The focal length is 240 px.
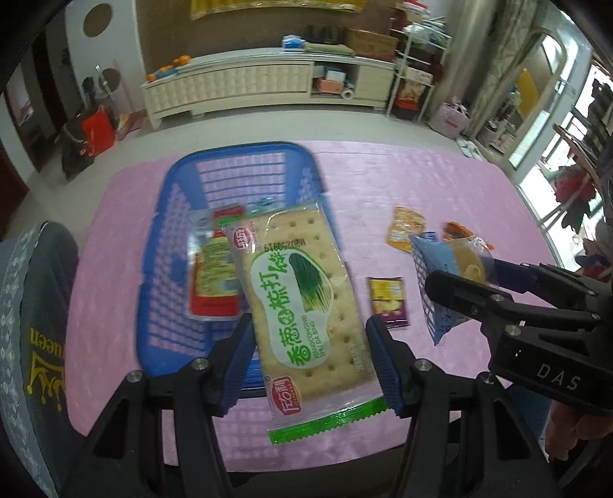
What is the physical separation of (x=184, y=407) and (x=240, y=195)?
286mm

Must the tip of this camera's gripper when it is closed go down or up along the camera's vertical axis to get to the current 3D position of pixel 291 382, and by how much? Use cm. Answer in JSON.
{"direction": "down", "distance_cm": 2.0}

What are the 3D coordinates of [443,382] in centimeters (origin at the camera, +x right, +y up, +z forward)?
(4.3, -4.1, 5.9)

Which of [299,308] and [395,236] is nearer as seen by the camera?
[299,308]

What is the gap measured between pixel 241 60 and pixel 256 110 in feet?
1.250

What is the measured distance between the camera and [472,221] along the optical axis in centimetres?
39.7

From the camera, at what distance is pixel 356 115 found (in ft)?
4.481

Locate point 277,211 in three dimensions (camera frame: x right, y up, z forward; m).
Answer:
(-0.018, 0.025, 0.128)

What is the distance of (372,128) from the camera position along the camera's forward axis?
1295 mm

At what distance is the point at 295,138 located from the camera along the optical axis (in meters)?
1.154

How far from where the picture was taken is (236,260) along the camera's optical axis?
11.6 cm

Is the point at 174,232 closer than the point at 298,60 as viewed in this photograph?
Yes

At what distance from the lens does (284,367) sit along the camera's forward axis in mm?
95

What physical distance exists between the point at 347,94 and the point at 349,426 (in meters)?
1.712

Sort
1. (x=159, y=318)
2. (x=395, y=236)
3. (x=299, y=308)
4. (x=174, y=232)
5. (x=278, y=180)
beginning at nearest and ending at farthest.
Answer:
(x=299, y=308) < (x=159, y=318) < (x=174, y=232) < (x=278, y=180) < (x=395, y=236)

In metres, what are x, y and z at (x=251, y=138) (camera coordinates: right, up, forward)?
(-0.313, 0.636, 1.130)

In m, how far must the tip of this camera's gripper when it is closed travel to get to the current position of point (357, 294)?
0.184

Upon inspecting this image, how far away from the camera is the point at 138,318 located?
0.144 meters

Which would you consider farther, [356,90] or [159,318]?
[356,90]

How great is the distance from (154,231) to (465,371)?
0.419 m

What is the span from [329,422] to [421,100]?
1930 mm

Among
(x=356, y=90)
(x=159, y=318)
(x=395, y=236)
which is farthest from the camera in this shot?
(x=356, y=90)

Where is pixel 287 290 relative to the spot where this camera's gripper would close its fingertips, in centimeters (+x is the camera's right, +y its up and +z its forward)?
(-1.0, 1.9, -2.2)

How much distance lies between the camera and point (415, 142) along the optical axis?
1293 millimetres

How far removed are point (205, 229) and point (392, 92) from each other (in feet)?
5.521

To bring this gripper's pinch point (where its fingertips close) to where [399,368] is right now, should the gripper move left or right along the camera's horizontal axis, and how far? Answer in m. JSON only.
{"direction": "right", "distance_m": 0.032}

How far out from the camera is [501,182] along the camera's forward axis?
0.501 metres
